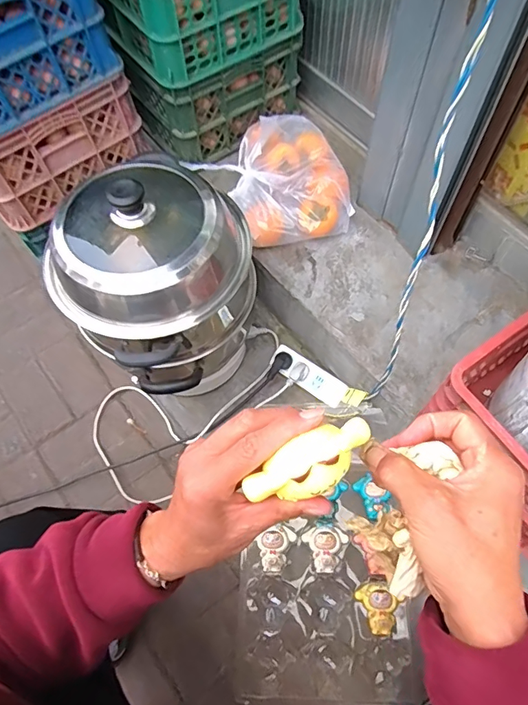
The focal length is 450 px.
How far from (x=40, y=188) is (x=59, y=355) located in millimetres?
365

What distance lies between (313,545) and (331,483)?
0.57m

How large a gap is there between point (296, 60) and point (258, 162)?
0.819 feet

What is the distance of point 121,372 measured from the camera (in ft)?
3.50

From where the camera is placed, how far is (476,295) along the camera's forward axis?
0.87m

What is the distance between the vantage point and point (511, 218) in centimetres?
84.7

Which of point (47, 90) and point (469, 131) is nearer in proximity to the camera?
point (469, 131)

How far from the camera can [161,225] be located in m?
0.76

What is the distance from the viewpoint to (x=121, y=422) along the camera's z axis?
3.304 ft

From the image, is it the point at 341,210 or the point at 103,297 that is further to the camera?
the point at 341,210

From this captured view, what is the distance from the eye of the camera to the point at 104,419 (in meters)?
1.01

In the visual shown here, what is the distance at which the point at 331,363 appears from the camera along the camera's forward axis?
90.6cm

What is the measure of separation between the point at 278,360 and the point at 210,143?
0.49m

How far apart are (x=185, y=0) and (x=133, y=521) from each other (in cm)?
83.8

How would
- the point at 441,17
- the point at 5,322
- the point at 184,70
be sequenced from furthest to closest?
the point at 5,322 > the point at 184,70 > the point at 441,17

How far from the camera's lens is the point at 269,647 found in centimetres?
71.0

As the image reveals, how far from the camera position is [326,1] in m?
0.97

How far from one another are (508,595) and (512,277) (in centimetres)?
80.1

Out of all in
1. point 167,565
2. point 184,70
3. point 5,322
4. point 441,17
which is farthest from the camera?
point 5,322

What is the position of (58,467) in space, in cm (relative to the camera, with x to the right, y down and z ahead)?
(-43.1, 24.7, 95.5)

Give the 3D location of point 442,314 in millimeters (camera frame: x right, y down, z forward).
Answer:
(340, -67, 858)

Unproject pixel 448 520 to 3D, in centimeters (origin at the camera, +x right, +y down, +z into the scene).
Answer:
(10.1, 9.3, 23.4)

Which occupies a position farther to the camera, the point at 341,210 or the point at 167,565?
the point at 341,210
